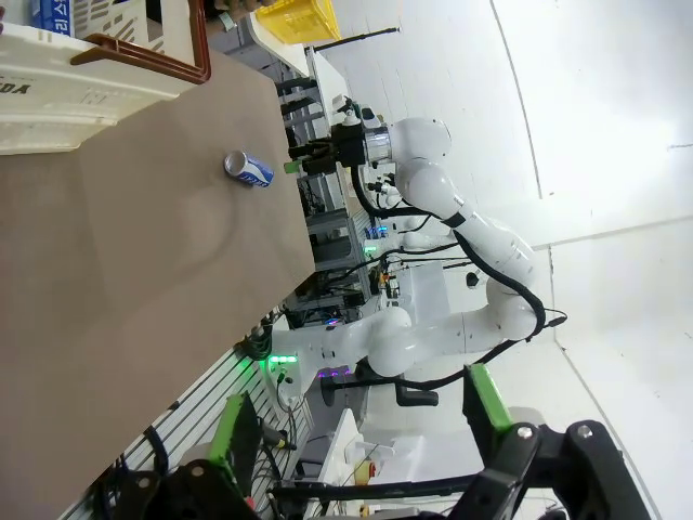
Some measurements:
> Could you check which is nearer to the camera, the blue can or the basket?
basket
